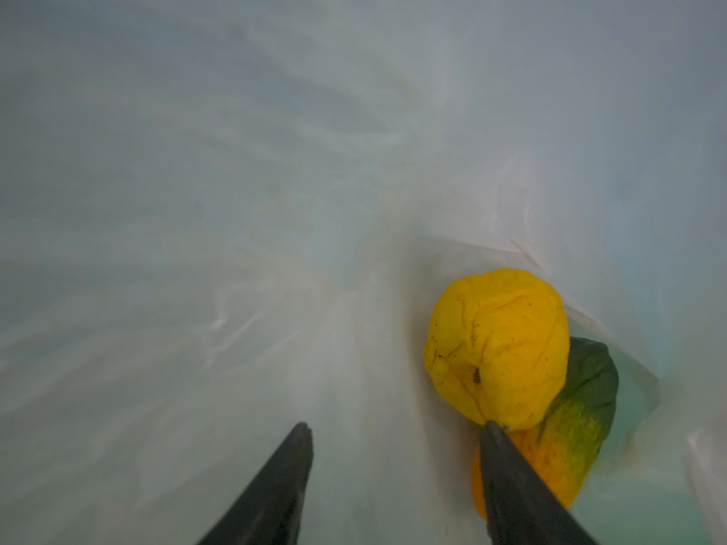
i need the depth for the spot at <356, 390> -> The scene depth at the spot at <356, 390> is 160mm.
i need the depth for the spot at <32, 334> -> The scene depth at the spot at <32, 334> is 130mm.
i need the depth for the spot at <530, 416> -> The scene depth at the spot at <530, 416> is 136mm.
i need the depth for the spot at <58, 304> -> The scene depth at the spot at <58, 304> is 134mm.
